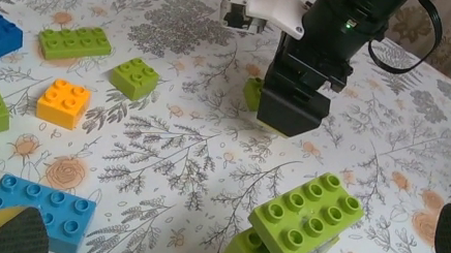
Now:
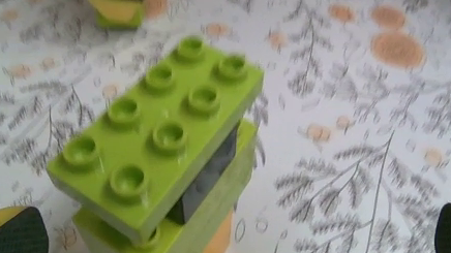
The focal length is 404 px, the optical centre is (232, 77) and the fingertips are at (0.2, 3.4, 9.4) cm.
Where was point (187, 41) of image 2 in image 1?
[332, 177]
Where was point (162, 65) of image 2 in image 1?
[317, 184]
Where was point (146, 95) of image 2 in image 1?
[305, 196]
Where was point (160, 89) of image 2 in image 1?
[314, 197]
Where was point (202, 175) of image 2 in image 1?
[313, 252]
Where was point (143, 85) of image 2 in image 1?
[303, 189]
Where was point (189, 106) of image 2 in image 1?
[326, 214]
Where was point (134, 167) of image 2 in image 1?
[299, 233]
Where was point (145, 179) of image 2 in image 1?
[302, 241]
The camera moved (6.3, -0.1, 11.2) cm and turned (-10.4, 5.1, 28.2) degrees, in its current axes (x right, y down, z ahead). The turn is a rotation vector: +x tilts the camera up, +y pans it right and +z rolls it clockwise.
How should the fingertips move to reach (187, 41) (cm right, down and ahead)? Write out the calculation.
Same point in image 1: (332, 177)
Lens distortion: small
Corrected for the turn = (332, 177) rotated by (10.4, -5.1, -28.2) degrees = (311, 55)
Parallax in x = 311 - 187 = 124 px
Pixels from centre = 311 - 232 = 79 px
Depth = (focal length * move right - pixels from centre * move ahead) / parallax = (404 * 6.3 - 79 * 11.2) / 124 = (2545.2 - 884.8) / 124 = 1660.4 / 124 = 13.4 cm
Right of the camera = (x - centre x) * depth / focal length = (187 - 232) * 13.4 / 404 = -1.5 cm
Down from the camera = (y - centre y) * depth / focal length = (41 - 77) * 13.4 / 404 = -1.2 cm
Offset = (right, down, depth) - fingertips = (-1.5, -1.2, 13.4) - (0.2, 3.4, 9.4) = (-1.7, -4.6, 4.0) cm
Would the fingertips close on that exact spot? no
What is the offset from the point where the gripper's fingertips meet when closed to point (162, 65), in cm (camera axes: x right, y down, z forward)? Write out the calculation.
Same point in image 1: (317, 184)
Lens distortion: small
Corrected for the turn = (317, 184) rotated by (10.4, -5.1, -28.2) degrees = (301, 68)
Parallax in x = 301 - 162 = 139 px
Pixels from centre = 301 - 232 = 69 px
Depth = (focal length * move right - pixels from centre * move ahead) / parallax = (404 * 6.3 - 69 * 11.2) / 139 = (2545.2 - 772.8) / 139 = 1772.4 / 139 = 12.8 cm
Right of the camera = (x - centre x) * depth / focal length = (162 - 232) * 12.8 / 404 = -2.2 cm
Down from the camera = (y - centre y) * depth / focal length = (65 - 77) * 12.8 / 404 = -0.4 cm
Offset = (right, down, depth) - fingertips = (-2.2, -0.4, 12.8) - (0.2, 3.4, 9.4) = (-2.4, -3.8, 3.4) cm
Would the fingertips close on that exact spot? no
